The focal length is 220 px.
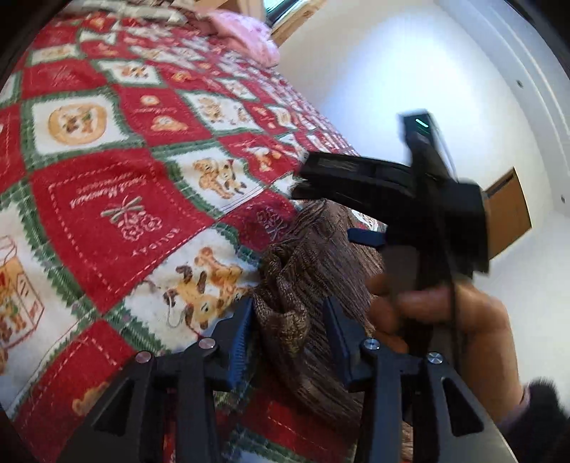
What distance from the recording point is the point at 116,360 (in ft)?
0.208

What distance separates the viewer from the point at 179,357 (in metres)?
0.072

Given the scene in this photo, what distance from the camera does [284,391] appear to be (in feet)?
0.365

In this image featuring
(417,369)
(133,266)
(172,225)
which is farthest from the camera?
(172,225)

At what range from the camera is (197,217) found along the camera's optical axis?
14.1 centimetres

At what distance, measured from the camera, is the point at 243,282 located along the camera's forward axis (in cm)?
14.1

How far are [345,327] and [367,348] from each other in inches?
0.74

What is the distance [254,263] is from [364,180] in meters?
0.094

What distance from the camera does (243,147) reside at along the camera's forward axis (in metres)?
0.236

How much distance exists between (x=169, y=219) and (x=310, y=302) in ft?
0.359

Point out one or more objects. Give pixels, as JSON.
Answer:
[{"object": "brown knitted garment", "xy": [306, 285]}, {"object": "wooden door", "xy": [509, 214]}, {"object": "pink cloth", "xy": [246, 39]}]

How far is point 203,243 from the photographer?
0.134 meters

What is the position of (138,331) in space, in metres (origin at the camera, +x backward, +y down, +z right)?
(-0.080, 0.041, -0.070)

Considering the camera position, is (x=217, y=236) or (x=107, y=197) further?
(x=217, y=236)

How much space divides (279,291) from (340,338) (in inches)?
2.15

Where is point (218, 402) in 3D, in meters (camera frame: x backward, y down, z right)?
(-0.086, 0.080, -0.035)

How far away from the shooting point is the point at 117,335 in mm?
70

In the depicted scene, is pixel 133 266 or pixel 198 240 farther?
pixel 198 240
